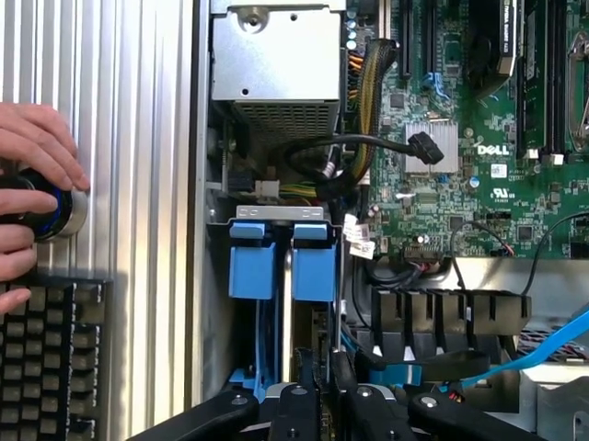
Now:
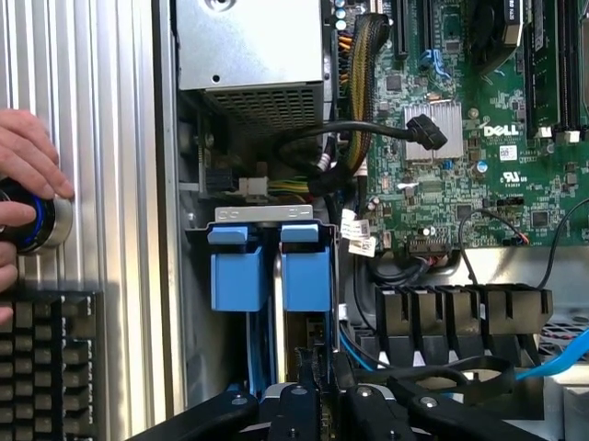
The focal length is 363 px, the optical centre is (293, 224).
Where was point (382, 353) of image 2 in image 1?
[376, 346]
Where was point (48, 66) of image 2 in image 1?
[72, 65]
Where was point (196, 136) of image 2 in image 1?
[221, 140]
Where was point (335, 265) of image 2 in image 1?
[341, 261]
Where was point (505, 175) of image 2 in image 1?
[495, 191]
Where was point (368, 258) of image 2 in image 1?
[366, 261]
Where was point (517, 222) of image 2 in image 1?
[504, 235]
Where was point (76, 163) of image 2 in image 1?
[94, 157]
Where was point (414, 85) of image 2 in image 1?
[416, 104]
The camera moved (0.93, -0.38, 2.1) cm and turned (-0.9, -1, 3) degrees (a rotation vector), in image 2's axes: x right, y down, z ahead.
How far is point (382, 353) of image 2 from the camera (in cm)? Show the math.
Match in image 1: (376, 346)
Lens distortion: small
With the camera's turn undone = (376, 346) rotated by (0.9, 1, -3) degrees = (388, 336)
Disparity in y = 336 - 353 = -17 px
Pixels from centre = 336 - 224 = 112 px
Depth = (focal length * move down - pixels from centre * move ahead) / disparity = (363 * (-0.38) - 112 * 2.1) / (-17) = (-137.94 - 235.2) / (-17) = -373.14 / (-17) = 21.9 cm
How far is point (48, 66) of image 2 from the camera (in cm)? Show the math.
Match in image 1: (72, 65)
Lens distortion: small
With the camera's turn undone = (72, 65) rotated by (0.9, 1, -3) degrees = (71, 72)
Disparity in x = 71 - 48 = 23 px
Pixels from centre = 71 - 293 = -222 px
Depth = (focal length * move right - pixels from centre * move ahead) / disparity = (363 * 0.93 - (-222) * 2.1) / 23 = (337.59 - (-466.2)) / 23 = 803.79 / 23 = 34.9 cm
